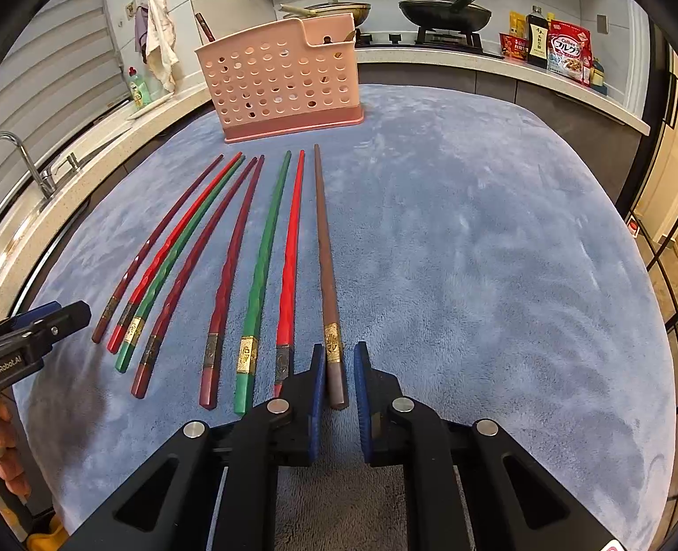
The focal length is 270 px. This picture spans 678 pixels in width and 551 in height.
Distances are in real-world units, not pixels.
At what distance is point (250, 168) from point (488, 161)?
23.0 centimetres

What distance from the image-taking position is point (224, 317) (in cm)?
14.3

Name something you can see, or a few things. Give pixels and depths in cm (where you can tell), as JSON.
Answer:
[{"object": "dark sauce bottle", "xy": [536, 36]}, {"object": "black wok", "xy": [445, 13]}, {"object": "red cereal bag", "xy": [569, 50]}, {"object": "blue-grey plush cloth", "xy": [472, 253], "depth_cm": 15.0}, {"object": "pink holder", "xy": [277, 81], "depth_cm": 24.7}, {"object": "brown chopstick", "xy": [325, 253], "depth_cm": 16.2}]

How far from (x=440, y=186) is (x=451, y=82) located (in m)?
0.628

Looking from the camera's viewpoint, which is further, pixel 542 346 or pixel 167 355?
pixel 167 355

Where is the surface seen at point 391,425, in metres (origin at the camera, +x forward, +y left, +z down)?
(0.066, -0.014, 0.041)

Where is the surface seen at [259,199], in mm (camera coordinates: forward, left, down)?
(212, 65, -63)

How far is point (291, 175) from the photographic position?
0.229 m

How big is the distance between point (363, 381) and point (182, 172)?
1.072 ft

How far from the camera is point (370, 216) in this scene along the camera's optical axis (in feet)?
0.594

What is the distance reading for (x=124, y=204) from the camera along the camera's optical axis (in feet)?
0.903

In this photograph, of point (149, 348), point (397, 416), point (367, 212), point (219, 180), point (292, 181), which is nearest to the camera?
point (397, 416)

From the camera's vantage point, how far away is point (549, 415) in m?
0.086

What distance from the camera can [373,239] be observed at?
0.166 metres

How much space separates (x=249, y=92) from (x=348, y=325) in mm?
294

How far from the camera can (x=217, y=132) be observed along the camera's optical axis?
360 mm

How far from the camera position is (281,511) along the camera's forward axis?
80 millimetres

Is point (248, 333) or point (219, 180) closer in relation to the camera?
point (248, 333)
